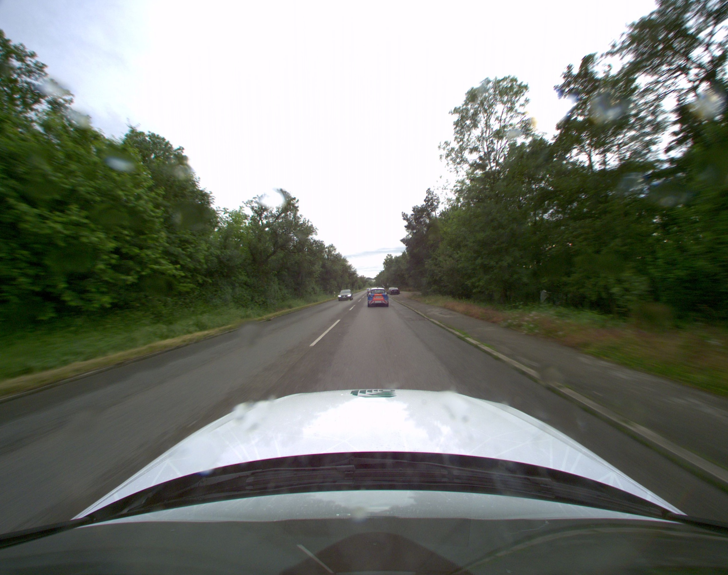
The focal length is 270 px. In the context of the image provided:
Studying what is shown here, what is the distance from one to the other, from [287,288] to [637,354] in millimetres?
30699

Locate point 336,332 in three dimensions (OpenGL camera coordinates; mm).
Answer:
(-1110, -1589, -9412)

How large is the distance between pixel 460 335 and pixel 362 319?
18.4 feet

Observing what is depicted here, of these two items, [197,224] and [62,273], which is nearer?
[62,273]

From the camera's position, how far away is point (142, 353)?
7.21 meters

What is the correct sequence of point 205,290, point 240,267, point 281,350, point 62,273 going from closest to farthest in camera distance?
point 281,350 < point 62,273 < point 205,290 < point 240,267

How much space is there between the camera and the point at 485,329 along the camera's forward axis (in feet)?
29.8

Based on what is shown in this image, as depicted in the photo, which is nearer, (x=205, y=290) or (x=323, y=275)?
(x=205, y=290)

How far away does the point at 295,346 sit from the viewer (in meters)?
7.28

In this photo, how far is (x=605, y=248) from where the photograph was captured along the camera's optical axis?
10.9m

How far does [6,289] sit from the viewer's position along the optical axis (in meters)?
7.99

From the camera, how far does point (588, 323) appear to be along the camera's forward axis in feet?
23.7

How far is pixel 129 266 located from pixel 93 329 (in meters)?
3.49

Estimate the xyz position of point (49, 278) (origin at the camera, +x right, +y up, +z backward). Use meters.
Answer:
(-10.24, 0.24, -8.72)

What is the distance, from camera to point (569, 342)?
6.22 meters

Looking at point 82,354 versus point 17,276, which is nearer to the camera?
point 82,354

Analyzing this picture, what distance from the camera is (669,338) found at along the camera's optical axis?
4.61 meters

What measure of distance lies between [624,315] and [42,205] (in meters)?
17.7

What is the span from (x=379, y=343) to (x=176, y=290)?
475 inches

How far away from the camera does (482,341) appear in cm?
706

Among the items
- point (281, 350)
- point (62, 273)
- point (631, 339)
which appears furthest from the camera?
point (62, 273)

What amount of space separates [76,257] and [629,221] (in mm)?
20625

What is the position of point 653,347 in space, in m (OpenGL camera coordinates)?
(4.99, -1.06, -4.77)
